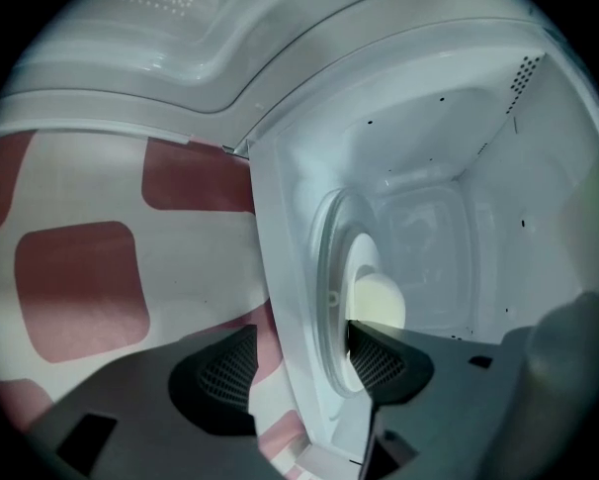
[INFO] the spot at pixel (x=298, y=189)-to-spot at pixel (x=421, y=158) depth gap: 6.1 centimetres.
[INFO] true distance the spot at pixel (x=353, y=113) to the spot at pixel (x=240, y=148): 7.9 centimetres.
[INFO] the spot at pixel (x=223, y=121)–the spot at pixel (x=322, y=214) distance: 9.1 centimetres.
